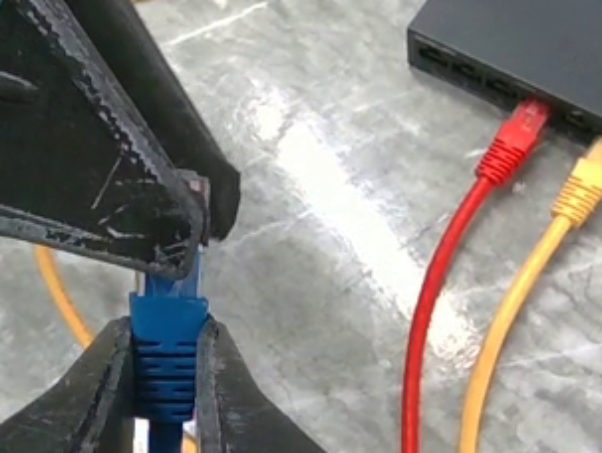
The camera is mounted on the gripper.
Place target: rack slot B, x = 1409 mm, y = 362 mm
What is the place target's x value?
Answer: 1409 mm
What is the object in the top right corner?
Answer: It's a dark box with a row of network ports, like a network switch.
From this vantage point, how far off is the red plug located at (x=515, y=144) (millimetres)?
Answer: 296 mm
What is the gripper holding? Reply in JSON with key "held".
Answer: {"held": "blue network cable plug"}
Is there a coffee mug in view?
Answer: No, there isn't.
